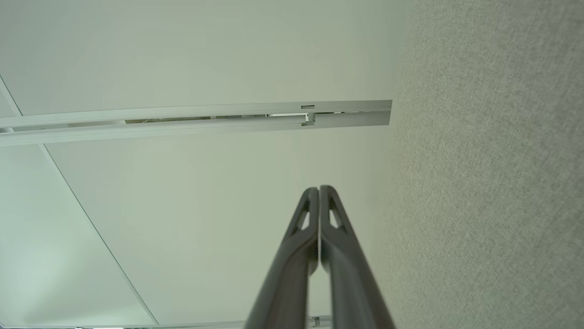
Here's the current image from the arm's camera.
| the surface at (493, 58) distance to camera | 16.9 centimeters |
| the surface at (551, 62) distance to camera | 12.7 centimeters |
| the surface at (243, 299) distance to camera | 121.9 centimeters |
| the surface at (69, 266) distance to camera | 108.0 centimeters |
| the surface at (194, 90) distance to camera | 71.8 centimeters |
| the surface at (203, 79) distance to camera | 70.2 centimeters |
